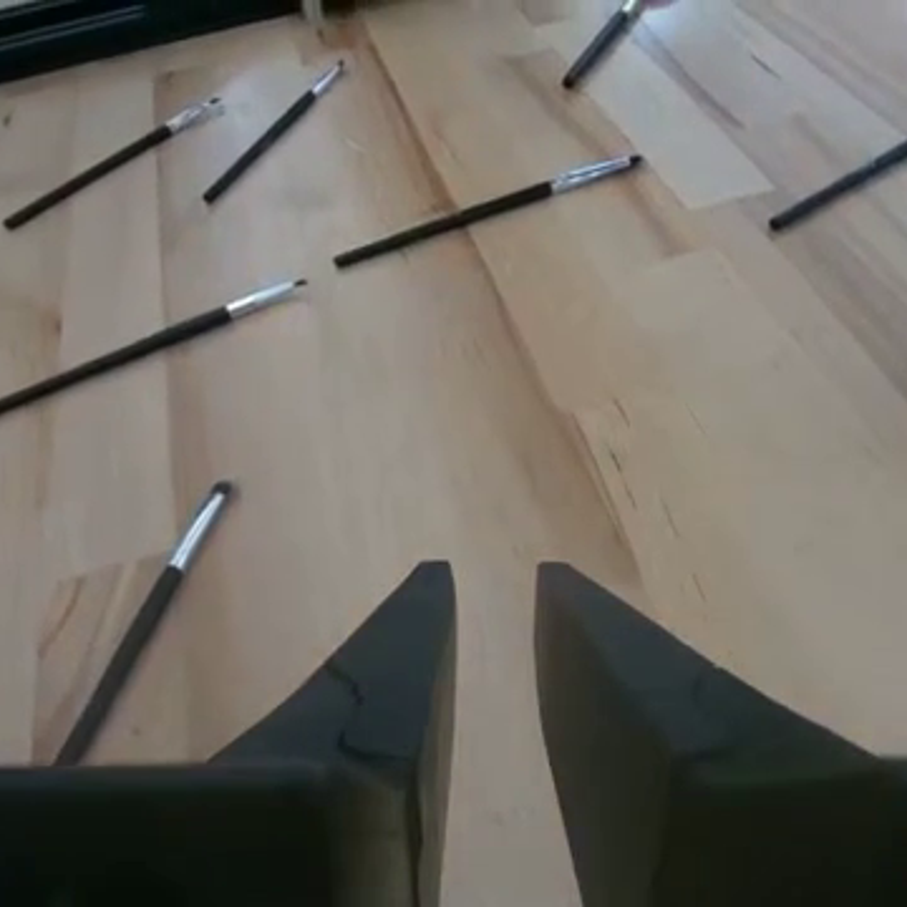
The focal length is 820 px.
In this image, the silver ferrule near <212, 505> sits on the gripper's left.
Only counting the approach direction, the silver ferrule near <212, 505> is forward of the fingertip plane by 0.163 m.
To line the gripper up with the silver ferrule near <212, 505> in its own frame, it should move 0.083 m to the left and 0.058 m down.
